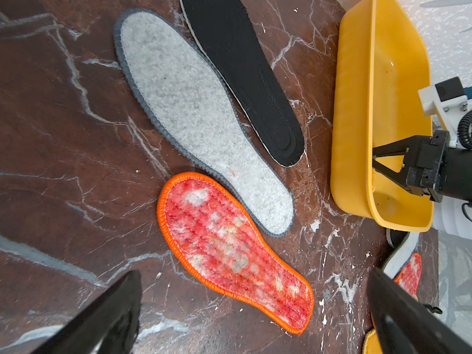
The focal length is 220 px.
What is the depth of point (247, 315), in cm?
23.8
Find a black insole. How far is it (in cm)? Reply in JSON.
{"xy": [220, 24], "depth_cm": 23.7}
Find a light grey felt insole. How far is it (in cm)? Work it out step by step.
Position in the image: (178, 88)
Opposite edges: (173, 144), (231, 105)
Size in pixels = √((231 - 173)² + (144 - 105)²) = 70 px
Physical size ≈ 7.1 cm
Distance = focal length · physical size / size in pixels = 220 · 7.1 / 70 = 22.3 cm
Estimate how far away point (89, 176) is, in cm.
16.5
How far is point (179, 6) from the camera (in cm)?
21.9
